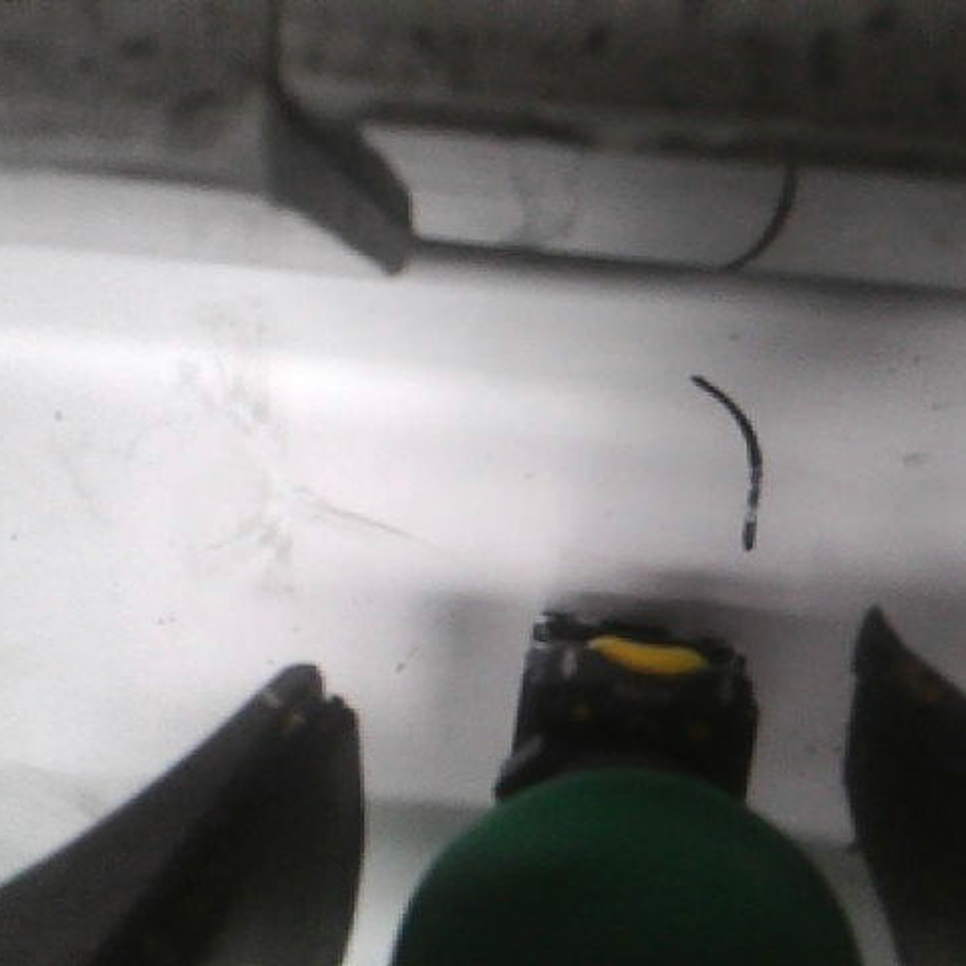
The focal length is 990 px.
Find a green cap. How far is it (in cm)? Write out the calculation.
Position in the image: (626, 866)
Edge pixels: (433, 867), (812, 867)
Apparent span = 812 − 433 = 379 px
Actual span ≈ 3.1 cm
Distance = focal length × actual span / apparent span = 990 × 3.1 / 379 = 8.1 cm
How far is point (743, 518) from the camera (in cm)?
15.3
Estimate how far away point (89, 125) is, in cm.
5.6
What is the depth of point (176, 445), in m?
0.15
